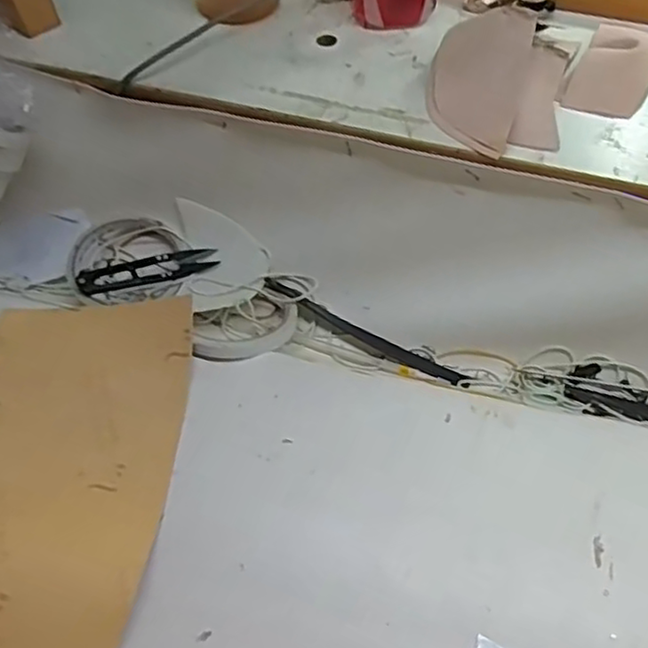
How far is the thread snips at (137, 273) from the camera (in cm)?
52.7
